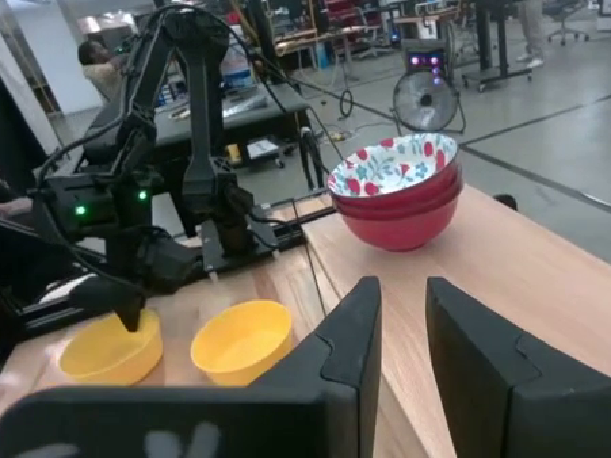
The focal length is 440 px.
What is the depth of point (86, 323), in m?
0.682
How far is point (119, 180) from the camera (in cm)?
52.1
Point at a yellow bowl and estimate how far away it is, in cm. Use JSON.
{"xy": [243, 342], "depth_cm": 54.9}
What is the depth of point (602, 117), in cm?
346.6
